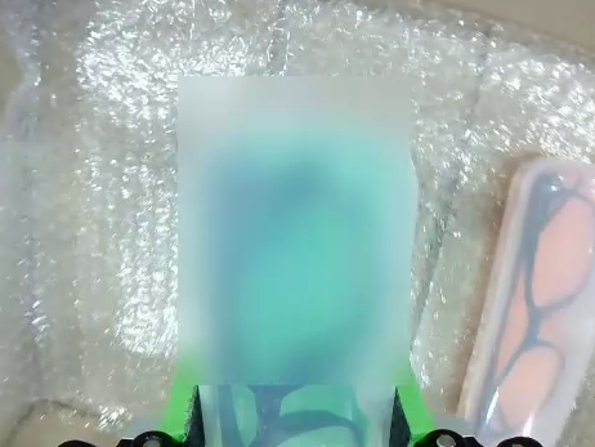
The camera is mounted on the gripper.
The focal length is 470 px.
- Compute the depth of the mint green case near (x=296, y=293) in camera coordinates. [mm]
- roughly 125 millimetres
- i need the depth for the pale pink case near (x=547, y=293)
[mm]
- roughly 198 millimetres
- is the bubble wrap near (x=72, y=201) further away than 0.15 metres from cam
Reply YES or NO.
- YES
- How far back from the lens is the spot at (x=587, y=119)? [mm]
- roughly 192 millimetres
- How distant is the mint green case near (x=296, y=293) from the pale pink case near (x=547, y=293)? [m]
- roughly 0.140 metres
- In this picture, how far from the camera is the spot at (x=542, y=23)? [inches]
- roughly 6.2 inches
